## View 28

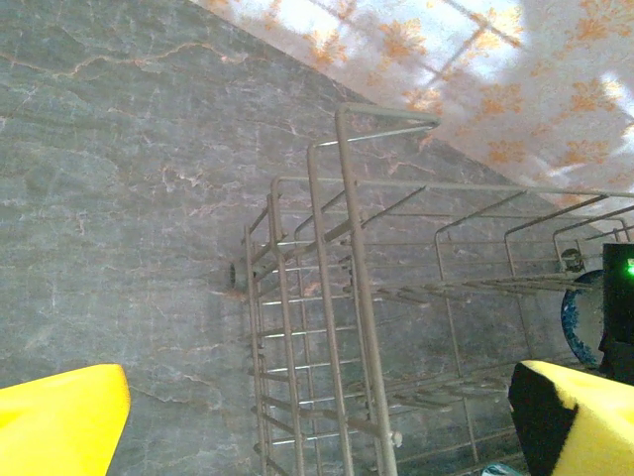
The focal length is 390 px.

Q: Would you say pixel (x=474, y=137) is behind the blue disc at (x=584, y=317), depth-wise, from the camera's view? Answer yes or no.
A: Yes.
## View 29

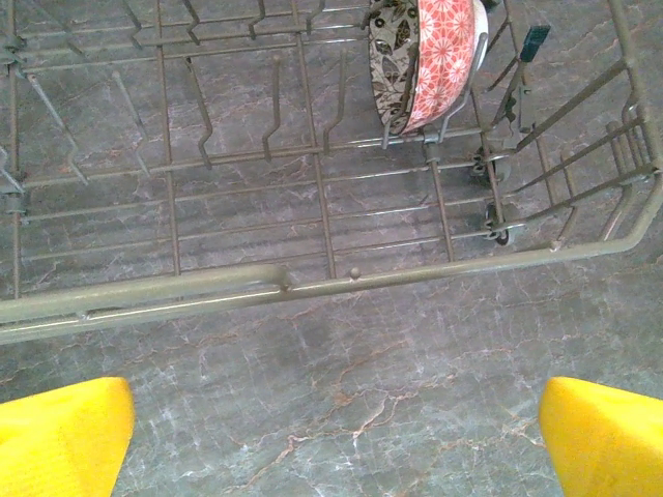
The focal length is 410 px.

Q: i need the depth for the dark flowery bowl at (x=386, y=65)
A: 31.8 centimetres.
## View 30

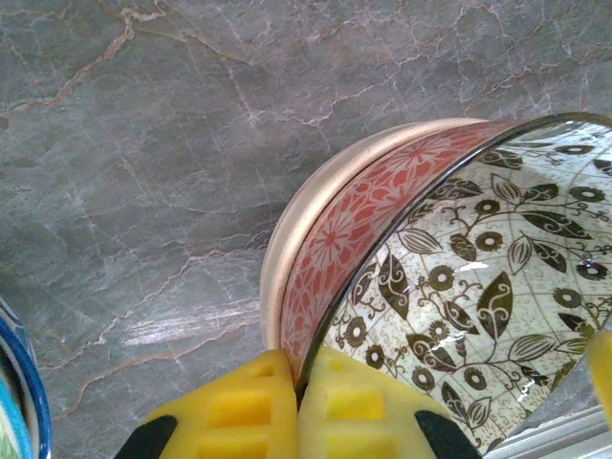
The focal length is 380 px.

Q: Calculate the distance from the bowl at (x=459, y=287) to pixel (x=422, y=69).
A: 9.5 centimetres.
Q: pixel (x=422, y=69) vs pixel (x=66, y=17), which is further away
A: Pixel (x=422, y=69).
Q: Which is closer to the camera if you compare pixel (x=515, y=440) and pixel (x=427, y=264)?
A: Pixel (x=427, y=264).
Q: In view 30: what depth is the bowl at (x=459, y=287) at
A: 14.8 centimetres.
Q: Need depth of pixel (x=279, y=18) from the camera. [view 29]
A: 36.4 centimetres.
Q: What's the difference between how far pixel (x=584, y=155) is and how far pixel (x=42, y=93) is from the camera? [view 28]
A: 13.9 centimetres.
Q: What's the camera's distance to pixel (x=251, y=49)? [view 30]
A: 14.3 centimetres.
